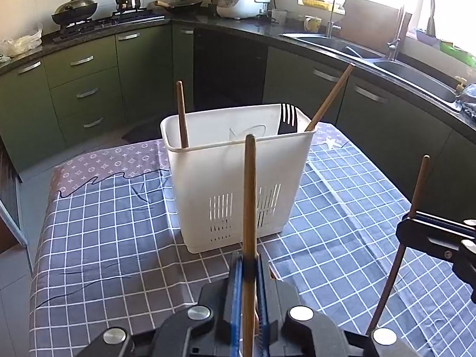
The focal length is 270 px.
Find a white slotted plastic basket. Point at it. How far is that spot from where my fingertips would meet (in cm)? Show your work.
Where the fingertips would meet: at (247, 265), depth: about 13.1 cm
White slotted plastic basket: at (207, 171), depth: about 23.2 cm
Forward = object depth - fingertip depth = 23.2 - 13.1 = 10.1 cm
Right of the fingertips: about -3.5 cm
Down from the fingertips: about -5.6 cm
Straight-line distance = sqrt(forward^2 + right^2 + down^2) = sqrt(10.1^2 + (-3.5)^2 + (-5.6)^2) = 12.1 cm
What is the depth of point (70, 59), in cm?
115.6
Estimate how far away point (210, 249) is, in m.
0.324
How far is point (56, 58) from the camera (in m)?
1.083
